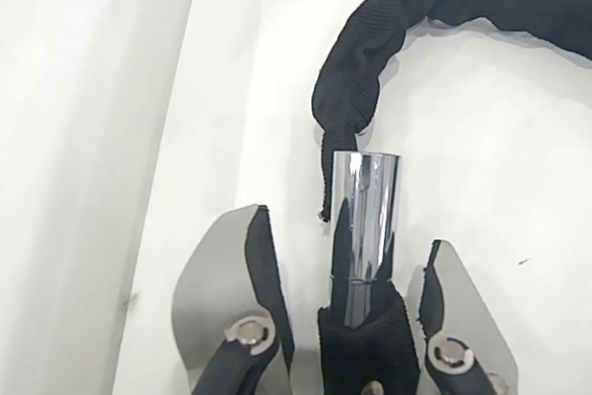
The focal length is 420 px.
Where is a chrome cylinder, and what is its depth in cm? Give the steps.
Position in the image: (366, 180)
Endpoints: (357, 326), (366, 152)
Size in the image = sqrt((366 - 357)^2 + (326 - 152)^2) = 174 px
Actual size ≈ 4.7 cm
Depth = focal length * actual size / size in the image = 420 * 4.7 / 174 = 11.3 cm
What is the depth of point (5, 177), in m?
0.113
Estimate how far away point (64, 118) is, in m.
0.120
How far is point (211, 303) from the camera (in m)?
0.096
